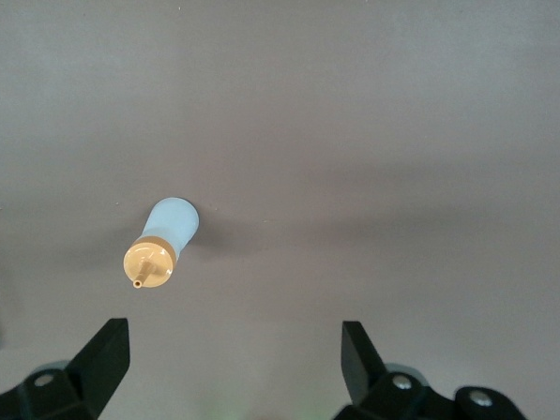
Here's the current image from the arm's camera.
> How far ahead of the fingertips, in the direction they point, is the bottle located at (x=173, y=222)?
I'd say 297 mm.
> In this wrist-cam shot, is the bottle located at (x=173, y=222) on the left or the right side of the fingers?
Left, no doubt.
